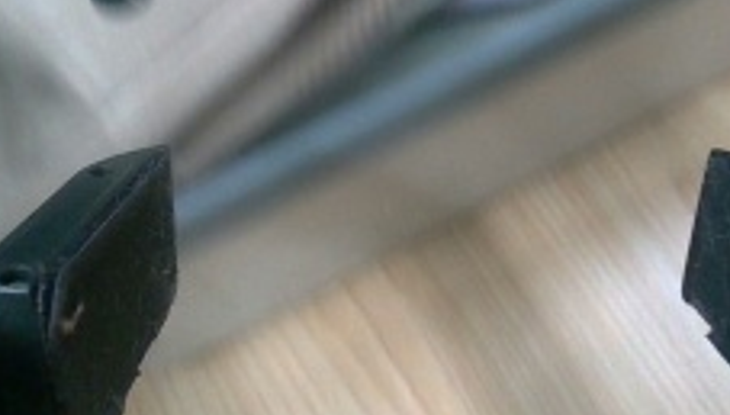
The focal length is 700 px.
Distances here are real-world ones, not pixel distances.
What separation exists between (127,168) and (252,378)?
144 mm

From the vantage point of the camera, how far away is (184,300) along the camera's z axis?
17.8 cm

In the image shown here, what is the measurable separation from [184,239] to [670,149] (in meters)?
0.16

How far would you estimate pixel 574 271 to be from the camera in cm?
21.1

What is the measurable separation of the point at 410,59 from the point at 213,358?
4.34 inches

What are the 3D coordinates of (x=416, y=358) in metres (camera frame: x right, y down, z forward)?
(0.015, 0.044, 0.209)

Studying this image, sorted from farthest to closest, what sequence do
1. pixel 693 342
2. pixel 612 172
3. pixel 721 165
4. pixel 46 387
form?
pixel 612 172 > pixel 693 342 > pixel 721 165 > pixel 46 387

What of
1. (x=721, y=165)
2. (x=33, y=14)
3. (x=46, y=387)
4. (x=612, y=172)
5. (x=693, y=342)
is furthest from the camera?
(x=612, y=172)

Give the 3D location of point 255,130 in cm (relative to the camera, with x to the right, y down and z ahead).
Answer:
(-2.6, -1.9, 16.7)

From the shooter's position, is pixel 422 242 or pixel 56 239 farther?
pixel 422 242

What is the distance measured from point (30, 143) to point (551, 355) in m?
0.15

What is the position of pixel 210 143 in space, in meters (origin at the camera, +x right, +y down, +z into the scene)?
(-0.036, -0.015, 0.163)

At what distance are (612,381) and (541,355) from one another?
2.0cm

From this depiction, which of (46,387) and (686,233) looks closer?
(46,387)

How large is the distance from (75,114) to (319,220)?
0.06 metres

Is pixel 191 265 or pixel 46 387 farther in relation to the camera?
pixel 191 265

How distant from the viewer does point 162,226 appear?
8.9 cm

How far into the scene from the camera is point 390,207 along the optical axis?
0.614 ft

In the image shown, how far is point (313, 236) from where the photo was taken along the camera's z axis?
0.593 feet

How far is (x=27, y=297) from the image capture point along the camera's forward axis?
0.200 feet

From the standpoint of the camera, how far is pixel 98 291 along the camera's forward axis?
0.07m

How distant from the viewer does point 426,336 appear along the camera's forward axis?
0.21m

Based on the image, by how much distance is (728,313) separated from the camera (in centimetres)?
8.8
